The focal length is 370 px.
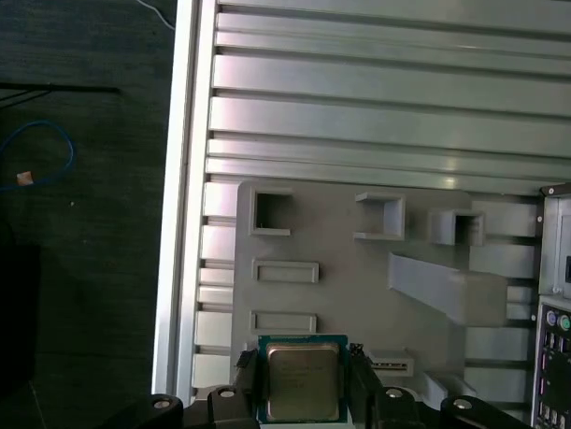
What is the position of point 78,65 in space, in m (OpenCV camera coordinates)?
(-0.677, -0.485, 1.193)

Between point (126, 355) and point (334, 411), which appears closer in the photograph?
point (334, 411)

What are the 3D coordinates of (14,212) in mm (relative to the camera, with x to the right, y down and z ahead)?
(-865, -6, 1158)

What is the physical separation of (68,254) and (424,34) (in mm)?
1191

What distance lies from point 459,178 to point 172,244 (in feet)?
0.91

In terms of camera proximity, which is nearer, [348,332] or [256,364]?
[256,364]

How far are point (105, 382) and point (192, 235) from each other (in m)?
1.08

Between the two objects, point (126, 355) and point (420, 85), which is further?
point (126, 355)

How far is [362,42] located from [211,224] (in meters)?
0.22

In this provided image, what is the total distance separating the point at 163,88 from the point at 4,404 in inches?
44.23

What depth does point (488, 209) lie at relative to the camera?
1.160 feet

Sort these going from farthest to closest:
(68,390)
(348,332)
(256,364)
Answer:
1. (68,390)
2. (348,332)
3. (256,364)

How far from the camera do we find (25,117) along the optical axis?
1174 mm

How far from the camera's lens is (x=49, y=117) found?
117.8 cm

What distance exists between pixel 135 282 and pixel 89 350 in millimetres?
260

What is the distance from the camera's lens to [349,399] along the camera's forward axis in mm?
137

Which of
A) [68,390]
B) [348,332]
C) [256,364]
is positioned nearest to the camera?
[256,364]

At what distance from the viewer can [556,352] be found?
317 millimetres

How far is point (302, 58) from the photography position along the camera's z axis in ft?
1.14

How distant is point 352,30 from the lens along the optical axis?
351 mm

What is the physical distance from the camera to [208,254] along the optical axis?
34.1 cm

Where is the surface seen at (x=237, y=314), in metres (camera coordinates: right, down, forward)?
(-0.043, 0.090, 0.332)

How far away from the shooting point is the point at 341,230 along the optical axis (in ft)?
1.11
